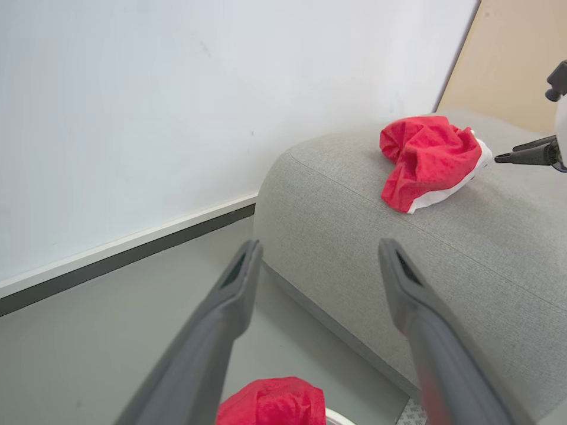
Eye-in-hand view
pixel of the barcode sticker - not in the image
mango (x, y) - not in view
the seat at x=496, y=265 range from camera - 320 millimeters
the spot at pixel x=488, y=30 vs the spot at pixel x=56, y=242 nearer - the spot at pixel x=56, y=242
